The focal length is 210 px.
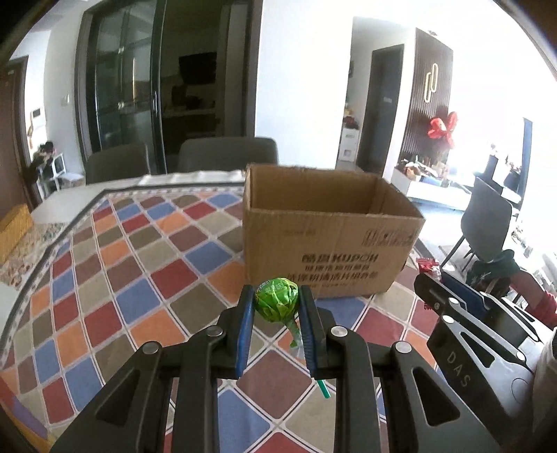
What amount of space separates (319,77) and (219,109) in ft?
2.603

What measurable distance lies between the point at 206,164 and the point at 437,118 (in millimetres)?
2652

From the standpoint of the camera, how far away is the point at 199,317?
271 millimetres

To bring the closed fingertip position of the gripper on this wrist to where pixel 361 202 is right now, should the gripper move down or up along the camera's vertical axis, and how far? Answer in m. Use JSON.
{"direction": "up", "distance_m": 0.098}

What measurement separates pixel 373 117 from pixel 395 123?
0.921 metres

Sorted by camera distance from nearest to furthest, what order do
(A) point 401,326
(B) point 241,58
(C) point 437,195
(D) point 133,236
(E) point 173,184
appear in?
(A) point 401,326 → (D) point 133,236 → (E) point 173,184 → (B) point 241,58 → (C) point 437,195

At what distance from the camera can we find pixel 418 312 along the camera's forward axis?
0.289 meters

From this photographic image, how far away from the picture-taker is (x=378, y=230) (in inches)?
9.13

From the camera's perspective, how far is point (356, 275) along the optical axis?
27.9 centimetres

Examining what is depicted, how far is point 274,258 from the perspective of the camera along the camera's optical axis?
0.248 m

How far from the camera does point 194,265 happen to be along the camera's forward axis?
35.1cm

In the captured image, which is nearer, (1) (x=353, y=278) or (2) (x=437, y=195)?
(1) (x=353, y=278)

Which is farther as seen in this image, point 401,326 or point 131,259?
point 131,259

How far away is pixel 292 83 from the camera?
3.665ft

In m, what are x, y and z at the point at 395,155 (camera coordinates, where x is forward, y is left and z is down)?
(2.251, -1.513, -1.027)

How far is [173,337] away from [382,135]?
344.1 centimetres

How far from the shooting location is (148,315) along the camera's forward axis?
260 millimetres

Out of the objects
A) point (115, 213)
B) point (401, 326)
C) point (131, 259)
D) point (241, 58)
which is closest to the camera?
point (401, 326)

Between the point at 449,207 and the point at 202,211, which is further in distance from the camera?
the point at 449,207

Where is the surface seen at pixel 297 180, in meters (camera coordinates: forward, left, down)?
(0.341, -0.035, -0.092)

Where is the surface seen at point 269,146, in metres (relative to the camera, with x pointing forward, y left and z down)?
(0.730, 0.024, -0.326)

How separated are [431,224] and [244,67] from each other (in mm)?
2413

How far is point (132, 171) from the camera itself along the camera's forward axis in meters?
0.743

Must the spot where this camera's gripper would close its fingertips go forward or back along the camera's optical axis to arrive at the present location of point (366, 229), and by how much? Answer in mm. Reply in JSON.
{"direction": "forward", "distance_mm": 99}

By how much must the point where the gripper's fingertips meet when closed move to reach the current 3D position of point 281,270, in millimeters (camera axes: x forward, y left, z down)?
(131, -8, 7)

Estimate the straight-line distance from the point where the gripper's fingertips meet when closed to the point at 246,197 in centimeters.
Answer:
12.7

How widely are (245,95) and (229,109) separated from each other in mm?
232
